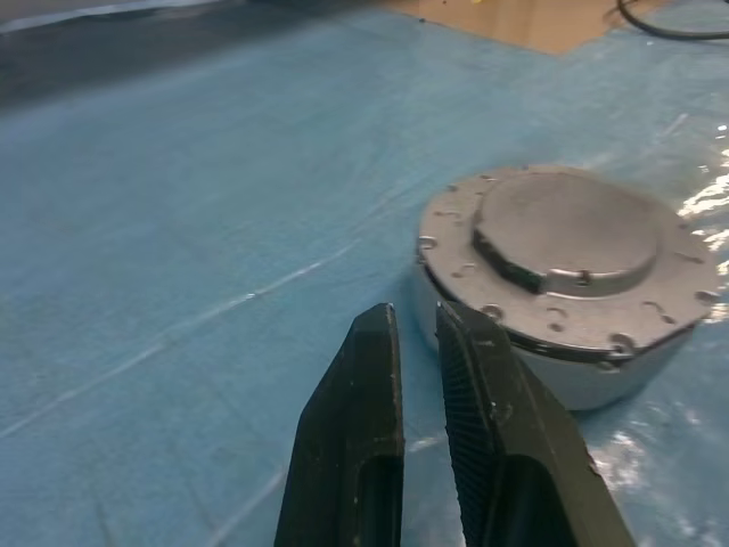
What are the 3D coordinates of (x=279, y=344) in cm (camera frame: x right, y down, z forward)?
(-3.3, 2.4, 16.6)

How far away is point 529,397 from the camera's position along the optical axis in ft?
0.224

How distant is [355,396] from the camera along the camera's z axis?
69 millimetres

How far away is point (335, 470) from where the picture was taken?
0.197 feet

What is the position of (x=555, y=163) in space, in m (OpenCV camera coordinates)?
(0.108, -0.067, 0.258)

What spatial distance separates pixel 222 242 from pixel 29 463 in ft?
0.362

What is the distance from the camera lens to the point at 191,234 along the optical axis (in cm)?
21.4

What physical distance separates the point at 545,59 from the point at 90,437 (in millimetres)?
416

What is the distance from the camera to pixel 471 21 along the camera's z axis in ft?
1.524

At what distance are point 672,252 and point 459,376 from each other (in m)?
0.103

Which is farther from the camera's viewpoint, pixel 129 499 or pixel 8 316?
pixel 8 316

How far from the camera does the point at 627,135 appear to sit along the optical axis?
28.4 centimetres

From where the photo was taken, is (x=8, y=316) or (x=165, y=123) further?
(x=165, y=123)

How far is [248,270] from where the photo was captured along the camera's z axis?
19.5 cm

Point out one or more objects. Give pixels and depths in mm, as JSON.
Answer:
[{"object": "lid", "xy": [564, 245], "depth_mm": 134}]

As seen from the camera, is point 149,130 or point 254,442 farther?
point 149,130

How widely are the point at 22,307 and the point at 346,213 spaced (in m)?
0.145

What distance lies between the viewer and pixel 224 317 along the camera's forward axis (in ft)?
0.578
